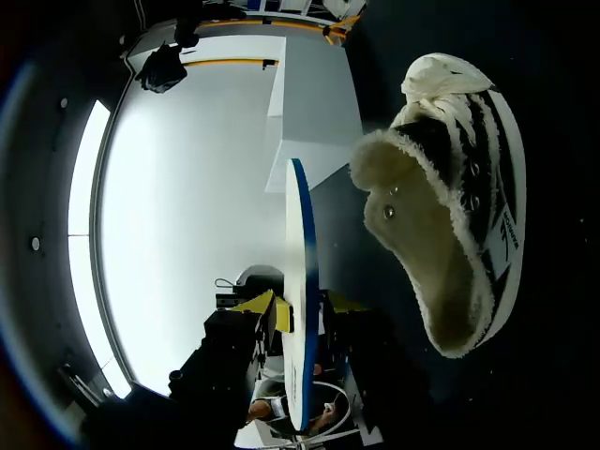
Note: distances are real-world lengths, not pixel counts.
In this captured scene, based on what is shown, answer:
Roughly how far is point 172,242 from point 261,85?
4.968 feet

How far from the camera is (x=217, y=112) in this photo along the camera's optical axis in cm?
136.2

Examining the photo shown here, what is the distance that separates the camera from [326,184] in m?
0.484

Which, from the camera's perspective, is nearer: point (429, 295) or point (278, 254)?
point (429, 295)

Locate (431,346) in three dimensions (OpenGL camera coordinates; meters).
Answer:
(0.148, -0.140, -0.155)

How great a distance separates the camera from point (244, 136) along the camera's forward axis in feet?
4.669

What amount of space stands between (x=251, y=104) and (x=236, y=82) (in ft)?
0.994

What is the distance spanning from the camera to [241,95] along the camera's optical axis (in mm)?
1395

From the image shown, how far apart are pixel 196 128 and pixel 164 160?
14.56 inches

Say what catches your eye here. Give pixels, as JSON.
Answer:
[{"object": "insole", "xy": [302, 282]}, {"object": "shoe", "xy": [450, 235]}]

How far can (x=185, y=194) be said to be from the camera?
1.320 m

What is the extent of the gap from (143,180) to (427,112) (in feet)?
5.931

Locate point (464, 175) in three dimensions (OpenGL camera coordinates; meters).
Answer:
(0.071, 0.020, -0.062)

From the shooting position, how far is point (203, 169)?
135.6 centimetres

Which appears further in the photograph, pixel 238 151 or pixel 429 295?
pixel 238 151

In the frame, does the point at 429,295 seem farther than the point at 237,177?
No

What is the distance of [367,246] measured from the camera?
1.023 ft

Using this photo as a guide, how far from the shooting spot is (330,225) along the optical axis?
18.44 inches
